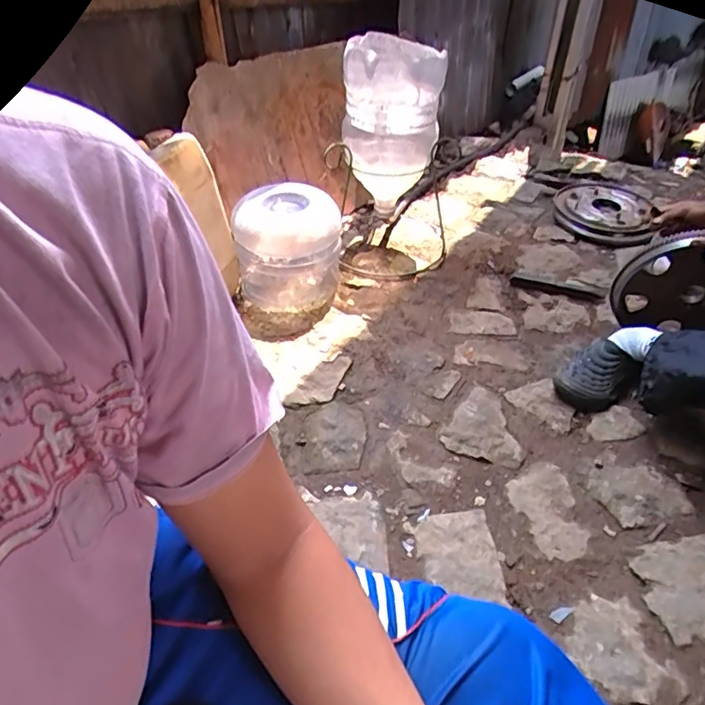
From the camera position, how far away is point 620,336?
3.848 feet

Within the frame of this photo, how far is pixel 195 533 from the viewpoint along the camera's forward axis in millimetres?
399

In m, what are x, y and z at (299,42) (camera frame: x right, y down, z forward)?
(-0.144, -0.843, 1.475)

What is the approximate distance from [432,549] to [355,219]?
107.0 cm

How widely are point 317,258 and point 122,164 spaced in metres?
1.198

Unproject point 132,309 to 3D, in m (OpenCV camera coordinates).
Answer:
(-0.107, -0.021, 0.263)

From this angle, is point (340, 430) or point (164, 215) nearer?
point (164, 215)

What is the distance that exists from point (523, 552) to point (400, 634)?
0.520 meters

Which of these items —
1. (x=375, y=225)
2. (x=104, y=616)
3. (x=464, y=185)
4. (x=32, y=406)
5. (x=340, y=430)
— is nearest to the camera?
(x=32, y=406)

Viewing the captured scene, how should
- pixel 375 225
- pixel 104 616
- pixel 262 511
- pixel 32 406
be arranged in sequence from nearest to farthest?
1. pixel 32 406
2. pixel 104 616
3. pixel 262 511
4. pixel 375 225

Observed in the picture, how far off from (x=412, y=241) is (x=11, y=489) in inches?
58.67

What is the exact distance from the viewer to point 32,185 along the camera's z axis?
0.225m

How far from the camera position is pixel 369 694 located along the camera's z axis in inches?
15.68

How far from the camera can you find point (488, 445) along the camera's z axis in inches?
42.13

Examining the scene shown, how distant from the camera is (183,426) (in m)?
0.320

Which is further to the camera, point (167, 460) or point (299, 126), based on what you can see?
point (299, 126)

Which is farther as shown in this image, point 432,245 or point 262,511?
point 432,245

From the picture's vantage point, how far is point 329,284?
140.5 centimetres

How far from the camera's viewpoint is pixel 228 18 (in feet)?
4.206

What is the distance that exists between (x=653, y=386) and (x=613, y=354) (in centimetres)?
15.5

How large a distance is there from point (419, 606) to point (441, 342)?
0.837 meters

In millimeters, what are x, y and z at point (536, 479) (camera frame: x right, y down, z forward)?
(344, 238, 1011)

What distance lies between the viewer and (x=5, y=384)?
0.744 ft
